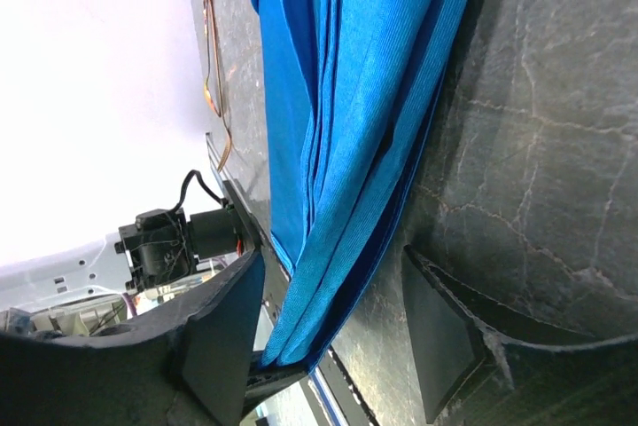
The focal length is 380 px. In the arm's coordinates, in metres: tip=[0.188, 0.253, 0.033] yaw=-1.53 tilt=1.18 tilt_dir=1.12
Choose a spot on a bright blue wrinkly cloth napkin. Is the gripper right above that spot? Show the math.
Bright blue wrinkly cloth napkin: at (384, 43)
Going straight down, the gripper lands at: (332, 257)
Error right in the picture ≈ 0.025 m
Error up in the picture ≈ 0.076 m
Picture right, in the arm's axes = (cos(yaw), sin(yaw)) = (cos(-1.53), sin(-1.53)) = (0.041, -0.999)
Picture up, in the arm's axes = (-sin(yaw), cos(yaw)) = (0.999, 0.041)
Move = error right × picture right + error up × picture up = 0.025 × (0.041, -0.999) + 0.076 × (0.999, 0.041) = (0.077, -0.022) m
Target = tip + move = (0.188, 0.253) + (0.077, -0.022) = (0.265, 0.231) m
Length of the move = √(0.077² + (-0.022)²) = 0.080 m
Lined up (within 0.02 m)? 0.080 ≥ 0.02, so no
